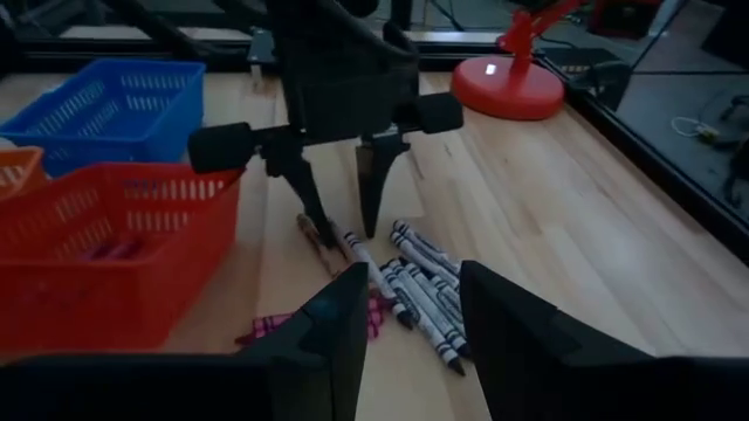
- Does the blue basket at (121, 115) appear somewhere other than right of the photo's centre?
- yes
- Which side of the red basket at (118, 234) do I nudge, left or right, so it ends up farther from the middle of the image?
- right
